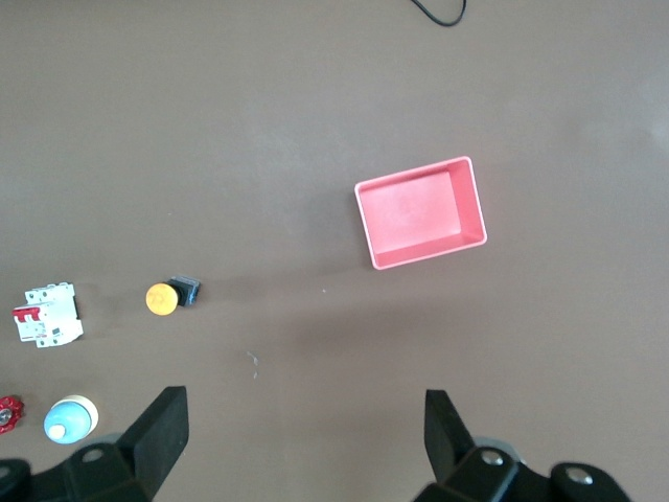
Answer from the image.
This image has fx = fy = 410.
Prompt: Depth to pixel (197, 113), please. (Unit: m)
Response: About 0.540 m from the camera.

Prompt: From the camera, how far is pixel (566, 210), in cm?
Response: The depth is 56.2 cm.

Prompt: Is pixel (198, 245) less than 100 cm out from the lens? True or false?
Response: true

